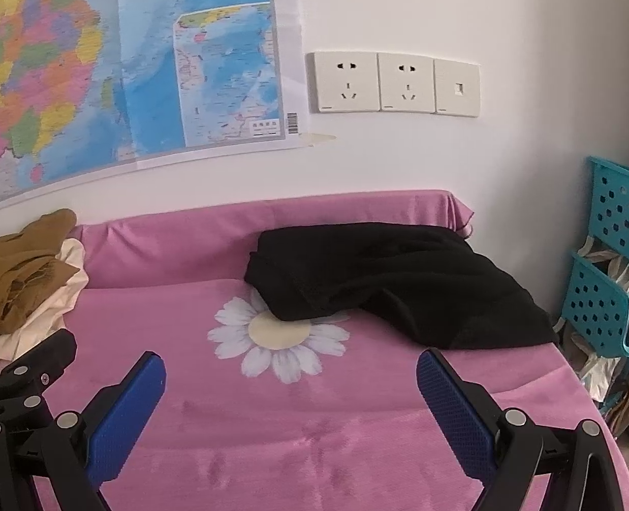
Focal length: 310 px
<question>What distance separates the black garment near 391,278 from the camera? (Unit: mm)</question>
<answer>~310 mm.</answer>
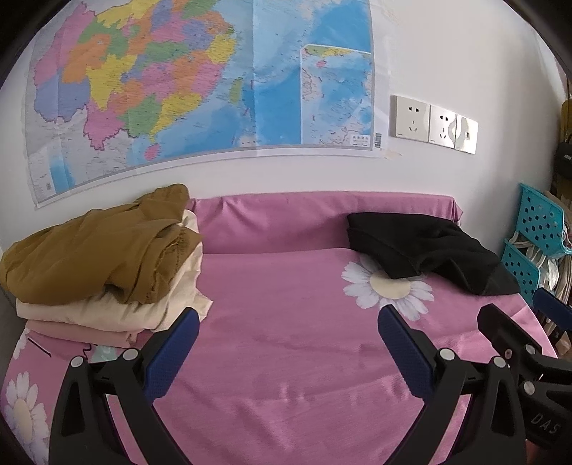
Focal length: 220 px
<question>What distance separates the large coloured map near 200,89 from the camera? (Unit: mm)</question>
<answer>~283 mm.</answer>
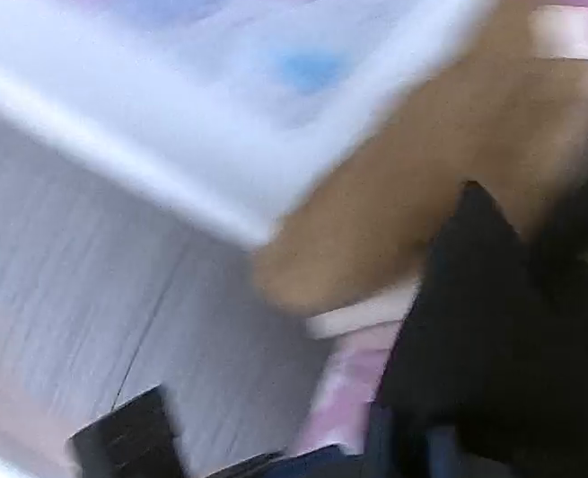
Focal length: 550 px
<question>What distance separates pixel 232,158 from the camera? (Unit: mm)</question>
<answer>~1162 mm.</answer>
